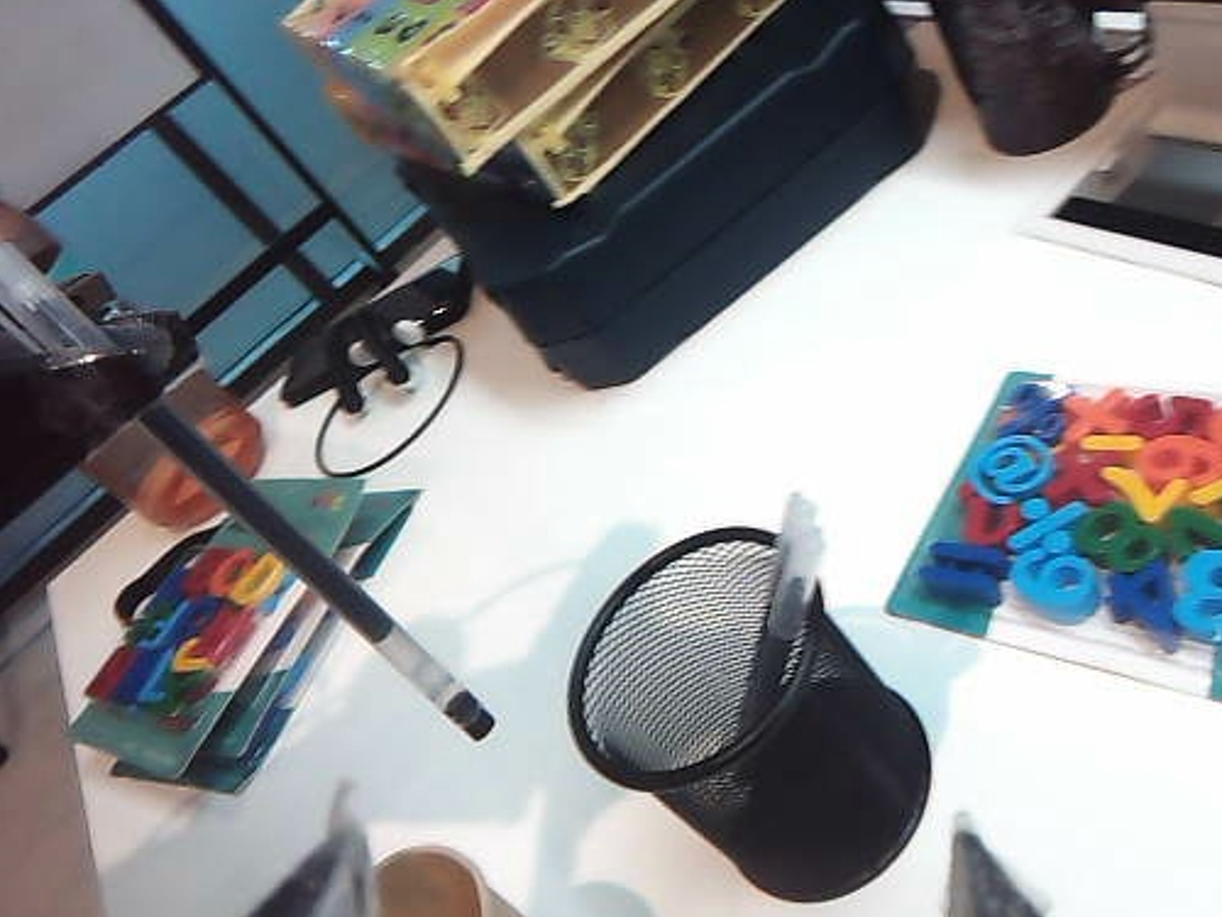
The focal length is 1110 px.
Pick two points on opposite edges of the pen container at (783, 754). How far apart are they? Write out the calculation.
Actual size ≈ 12.8 cm
Opposite edges: (623, 582), (876, 874)
Apparent size = √((876 − 623)² + (874 − 582)²) = 386 px
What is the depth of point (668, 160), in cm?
60.1
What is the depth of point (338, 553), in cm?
63.5
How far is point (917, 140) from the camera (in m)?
0.656
